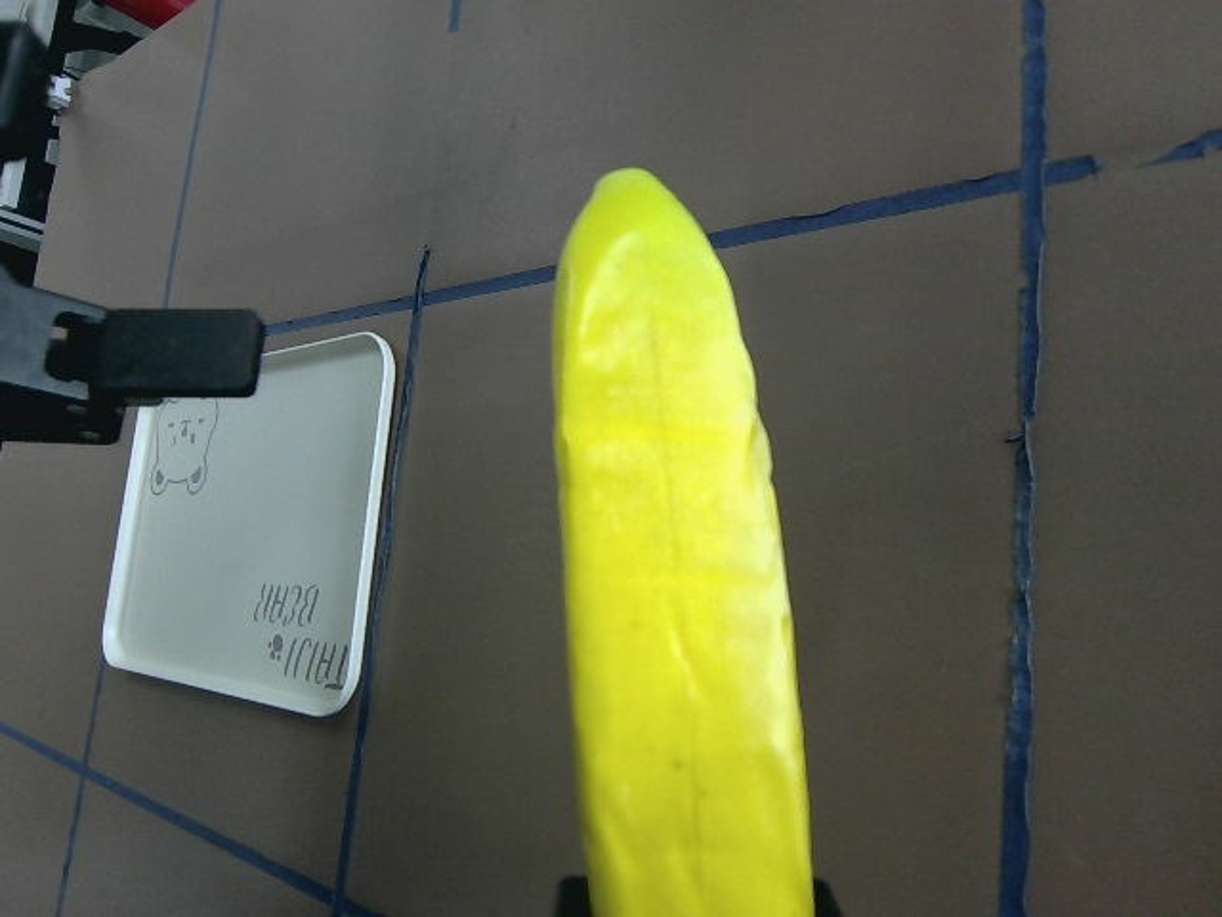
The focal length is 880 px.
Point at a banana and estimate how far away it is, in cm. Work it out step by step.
Position in the image: (676, 593)
Opposite edges: (565, 554), (780, 538)
Apparent span = √((780 − 565)² + (554 − 538)²) = 216 px
Actual span ≈ 3.4 cm
Depth = focal length × actual span / apparent span = 880 × 3.4 / 216 = 13.9 cm
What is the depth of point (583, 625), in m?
0.14
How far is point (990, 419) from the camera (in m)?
0.36
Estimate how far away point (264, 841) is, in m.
0.62
